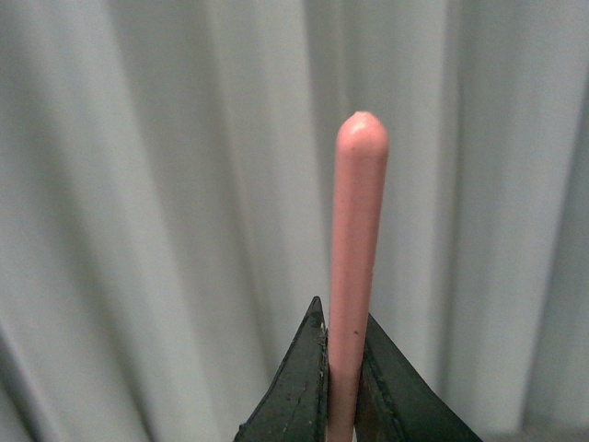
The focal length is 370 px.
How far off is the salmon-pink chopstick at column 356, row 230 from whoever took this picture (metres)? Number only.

0.066

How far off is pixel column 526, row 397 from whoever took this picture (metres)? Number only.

0.511

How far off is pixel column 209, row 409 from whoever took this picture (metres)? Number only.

0.465

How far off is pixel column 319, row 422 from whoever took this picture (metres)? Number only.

0.062

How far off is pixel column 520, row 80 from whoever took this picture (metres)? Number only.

0.359

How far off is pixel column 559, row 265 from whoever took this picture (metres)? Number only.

0.469

